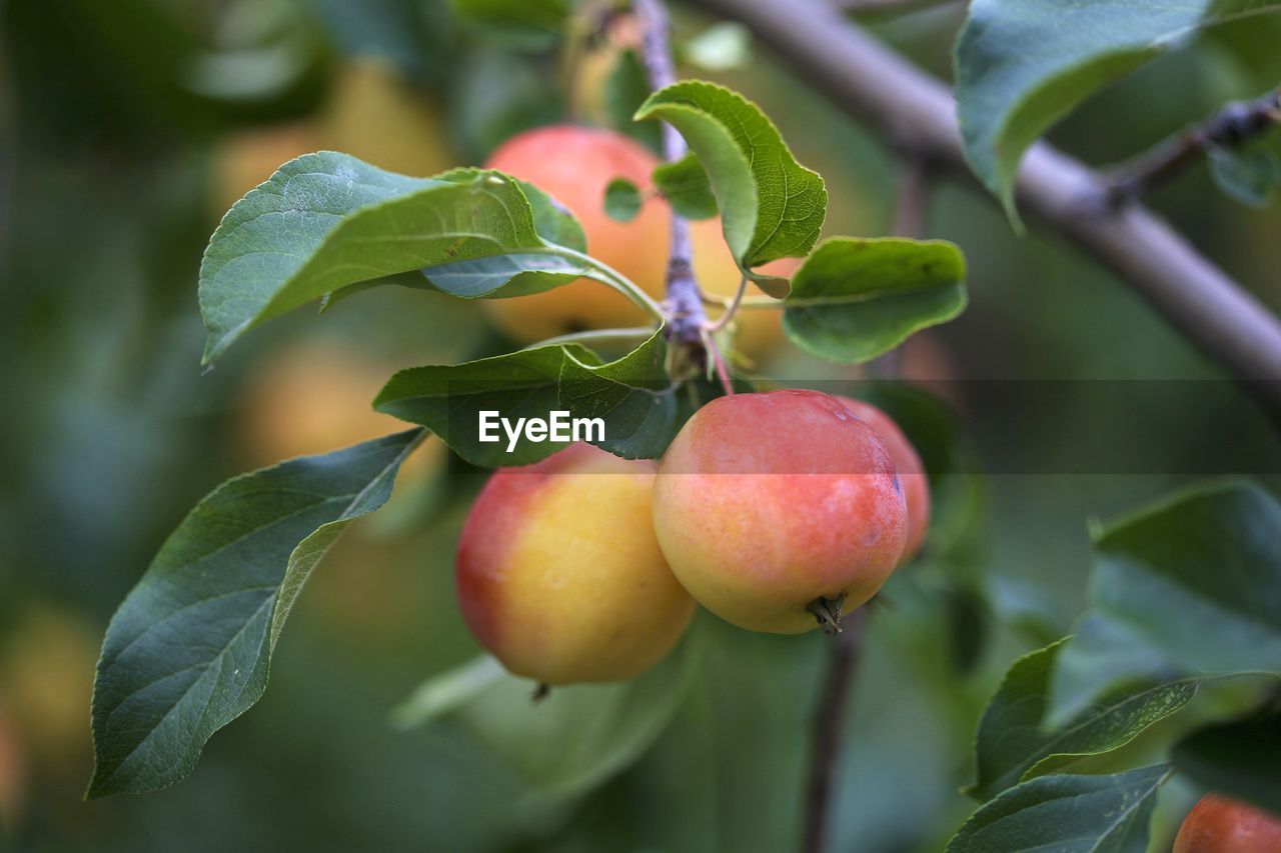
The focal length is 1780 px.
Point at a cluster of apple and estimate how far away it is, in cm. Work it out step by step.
Position in the image: (692, 536)
Edge pixels: (461, 601), (919, 470)
Span in the image = sqrt((919 - 461)^2 + (601 - 470)^2) = 476 px
Real span ≈ 7.3 cm
Distance from the camera = focal length * real span / span in the image = 1780 * 7.3 / 476 = 27.3 cm
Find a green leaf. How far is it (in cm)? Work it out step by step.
Position in the image: (222, 609)
Edge pixels: (88, 793), (414, 429)
Span in the image = sqrt((414 - 88)^2 + (793 - 429)^2) = 489 px
Real span ≈ 8.0 cm
Distance from the camera = focal length * real span / span in the image = 1780 * 8.0 / 489 = 29.1 cm
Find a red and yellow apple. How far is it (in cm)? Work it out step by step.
Position in the image: (779, 507)
Edge pixels: (657, 489), (905, 528)
Span in the image = sqrt((905 - 657)^2 + (528 - 489)^2) = 251 px
Real span ≈ 3.7 cm
Distance from the camera = focal length * real span / span in the image = 1780 * 3.7 / 251 = 26.2 cm
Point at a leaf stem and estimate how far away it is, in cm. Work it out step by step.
Position in the image: (597, 336)
Edge pixels: (525, 347), (657, 329)
Span in the image = sqrt((657 - 525)^2 + (347 - 329)^2) = 133 px
Real span ≈ 2.2 cm
Distance from the camera = focal length * real span / span in the image = 1780 * 2.2 / 133 = 29.4 cm
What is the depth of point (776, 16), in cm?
43.8
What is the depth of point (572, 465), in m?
0.296
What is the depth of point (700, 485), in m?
0.265
